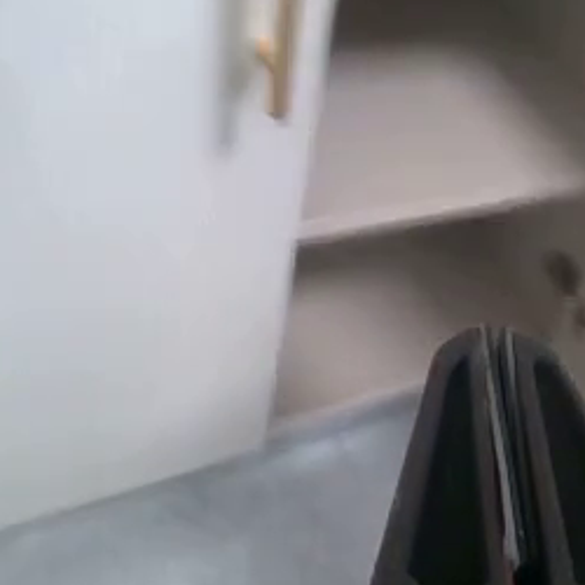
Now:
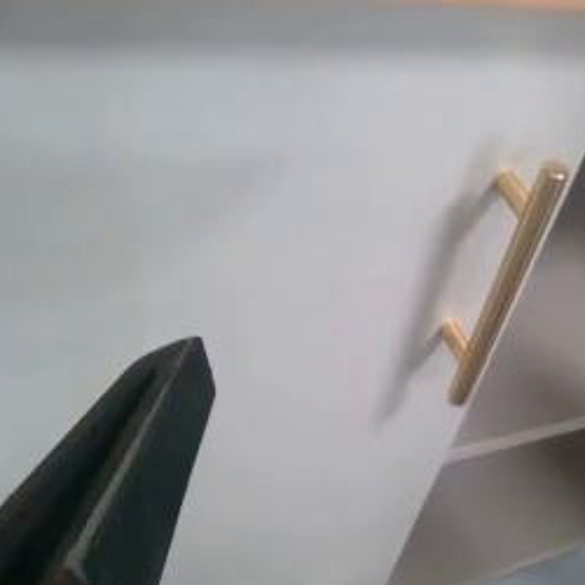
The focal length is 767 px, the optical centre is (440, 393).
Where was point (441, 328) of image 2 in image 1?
[256, 49]
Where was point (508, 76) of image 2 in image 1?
out of view
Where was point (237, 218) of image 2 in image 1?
out of view
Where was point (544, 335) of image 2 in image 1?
[411, 134]
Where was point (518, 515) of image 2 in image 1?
[417, 339]
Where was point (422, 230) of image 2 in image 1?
out of view
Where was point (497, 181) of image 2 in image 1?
out of view
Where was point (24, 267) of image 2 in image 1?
out of view
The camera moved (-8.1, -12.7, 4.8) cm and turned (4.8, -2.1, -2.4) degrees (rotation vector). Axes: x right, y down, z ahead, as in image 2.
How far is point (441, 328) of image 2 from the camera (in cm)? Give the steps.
Match in image 1: (256, 49)
Lens distortion: small
With the camera's turn undone = (256, 49) rotated by (-4.8, 2.1, 2.4) degrees = (304, 119)
Shift in y = 119 - 328 = -209 px
Pixels from centre = 119 - 393 = -274 px
Depth = (focal length × move down - pixels from centre × move ahead) / shift = (767 × (-12.7) - (-274) × 4.8) / (-209) = (-9740.9 - (-1315.2)) / (-209) = -8425.7 / (-209) = 40.3 cm
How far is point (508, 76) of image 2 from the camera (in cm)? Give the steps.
Match in image 1: out of view, so can't triangulate
Estimated depth ≈ 28.3 cm
